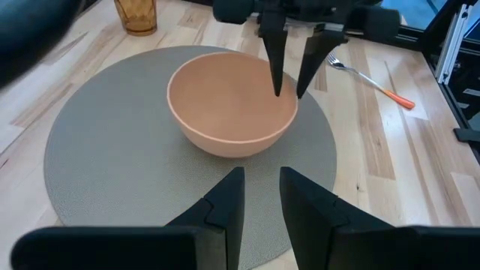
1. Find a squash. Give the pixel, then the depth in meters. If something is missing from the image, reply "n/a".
n/a
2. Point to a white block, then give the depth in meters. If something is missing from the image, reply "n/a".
n/a
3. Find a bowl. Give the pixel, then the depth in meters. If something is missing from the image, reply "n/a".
(230, 101), 0.341 m
